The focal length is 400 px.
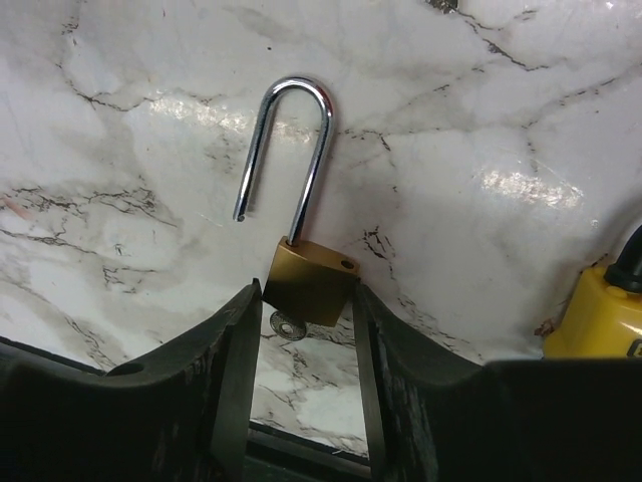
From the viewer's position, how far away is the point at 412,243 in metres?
0.14

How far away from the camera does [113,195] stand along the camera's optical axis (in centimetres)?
15.3

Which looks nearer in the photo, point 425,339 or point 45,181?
point 425,339

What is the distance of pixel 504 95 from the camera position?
0.11 m

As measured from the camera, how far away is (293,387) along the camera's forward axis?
186 millimetres

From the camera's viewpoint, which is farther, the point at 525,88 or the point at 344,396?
the point at 344,396

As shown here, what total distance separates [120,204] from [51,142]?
3.3 centimetres

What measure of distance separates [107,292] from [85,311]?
0.02 m

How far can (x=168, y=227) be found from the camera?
0.510 feet

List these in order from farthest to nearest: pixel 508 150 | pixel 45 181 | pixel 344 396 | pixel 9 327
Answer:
pixel 9 327 → pixel 344 396 → pixel 45 181 → pixel 508 150

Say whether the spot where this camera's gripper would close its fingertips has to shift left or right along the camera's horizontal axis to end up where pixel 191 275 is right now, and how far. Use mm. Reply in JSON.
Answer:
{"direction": "left", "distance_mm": 50}

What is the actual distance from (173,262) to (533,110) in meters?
0.14

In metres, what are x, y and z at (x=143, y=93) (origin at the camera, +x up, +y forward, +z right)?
(0.050, 0.130, -0.060)

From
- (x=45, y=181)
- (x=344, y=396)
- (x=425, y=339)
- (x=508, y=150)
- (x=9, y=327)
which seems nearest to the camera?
(x=425, y=339)

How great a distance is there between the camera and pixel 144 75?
5.01 inches

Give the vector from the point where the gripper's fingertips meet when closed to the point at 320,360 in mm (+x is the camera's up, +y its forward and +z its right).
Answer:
(-32, 25, 5)

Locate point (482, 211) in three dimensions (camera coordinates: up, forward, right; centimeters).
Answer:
(1.0, 12.6, 5.1)

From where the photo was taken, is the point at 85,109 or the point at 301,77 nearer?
the point at 301,77

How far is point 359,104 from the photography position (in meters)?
0.12

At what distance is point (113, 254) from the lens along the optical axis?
0.17m

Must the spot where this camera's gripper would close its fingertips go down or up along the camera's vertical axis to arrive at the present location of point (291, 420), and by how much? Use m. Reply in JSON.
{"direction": "down", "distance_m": 0.070}

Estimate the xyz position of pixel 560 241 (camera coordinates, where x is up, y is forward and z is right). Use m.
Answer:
(0.001, 0.125, 0.076)

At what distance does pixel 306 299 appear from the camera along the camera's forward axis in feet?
0.46

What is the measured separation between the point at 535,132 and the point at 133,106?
0.420 ft

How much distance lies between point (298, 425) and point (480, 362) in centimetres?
9.9

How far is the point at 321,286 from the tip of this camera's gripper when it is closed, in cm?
1.2
